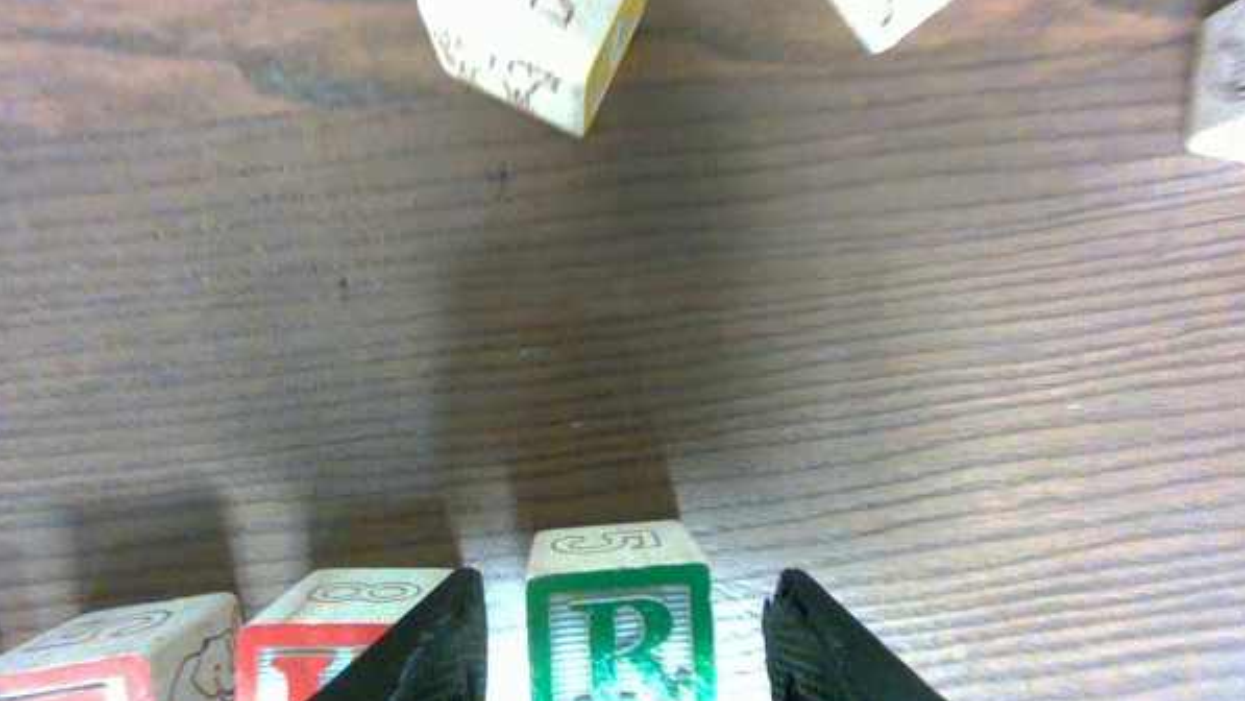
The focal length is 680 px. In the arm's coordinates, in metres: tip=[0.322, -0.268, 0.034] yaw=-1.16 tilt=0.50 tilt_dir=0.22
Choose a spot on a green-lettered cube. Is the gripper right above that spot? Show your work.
Green-lettered cube: at (620, 576)
Going straight down, the gripper lands at: (608, 584)
Gap right in the picture ≈ 0.003 m
Gap up in the picture ≈ 0.001 m
Picture right, in the arm's axes = (cos(yaw), sin(yaw)) = (cos(-1.16), sin(-1.16)) = (0.399, -0.917)
Picture up, in the arm's axes = (-sin(yaw), cos(yaw)) = (0.917, 0.399)
Move = gap right × picture right + gap up × picture up = 0.003 × (0.399, -0.917) + 0.001 × (0.917, 0.399) = (0.002, -0.002) m
New position = tip + move = (0.322, -0.268) + (0.002, -0.002) = (0.324, -0.270) m
Distance to move = √(0.002² + (-0.002)²) = 0.003 m
Lined up (within 0.02 m)? 0.003 < 0.02, so yes
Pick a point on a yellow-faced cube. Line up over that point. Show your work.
Yellow-faced cube: at (530, 46)
Going straight down, the gripper lands at: (608, 584)
Gap right in the picture ≈ -0.013 m
Gap up in the picture ≈ 0.084 m
Picture right, in the arm's axes = (cos(yaw), sin(yaw)) = (cos(-1.16), sin(-1.16)) = (0.399, -0.917)
Picture up, in the arm's axes = (-sin(yaw), cos(yaw)) = (0.917, 0.399)
Move = gap right × picture right + gap up × picture up = -0.013 × (0.399, -0.917) + 0.084 × (0.917, 0.399) = (0.072, 0.045) m
New position = tip + move = (0.322, -0.268) + (0.072, 0.045) = (0.394, -0.223) m
Distance to move = √(0.072² + 0.045²) = 0.085 m
Lined up before the move (within 0.02 m)? 0.085 ≥ 0.02, so no
